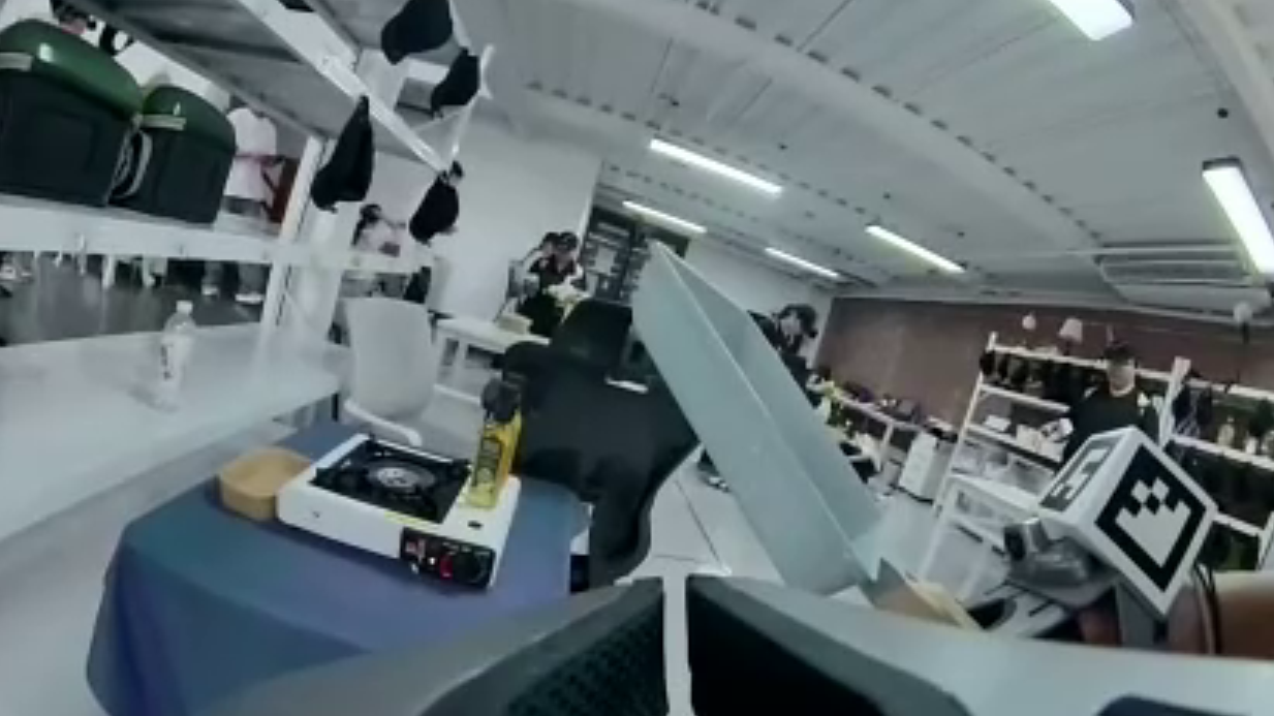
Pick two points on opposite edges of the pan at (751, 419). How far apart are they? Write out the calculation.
Physical size: about 17.8 cm
Edge pixels: (661, 259), (858, 588)
Size in the image = sqrt((858 - 661)^2 + (588 - 259)^2) = 383 px
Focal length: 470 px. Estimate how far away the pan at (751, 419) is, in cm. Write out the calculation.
Depth = focal length * physical size / size in the image = 470 * 17.8 / 383 = 21.8 cm
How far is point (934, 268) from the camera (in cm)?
458.0
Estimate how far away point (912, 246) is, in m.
4.158
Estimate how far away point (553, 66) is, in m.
3.556
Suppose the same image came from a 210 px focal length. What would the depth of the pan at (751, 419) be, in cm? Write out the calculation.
Depth = focal length * physical size / size in the image = 210 * 17.8 / 383 = 9.8 cm
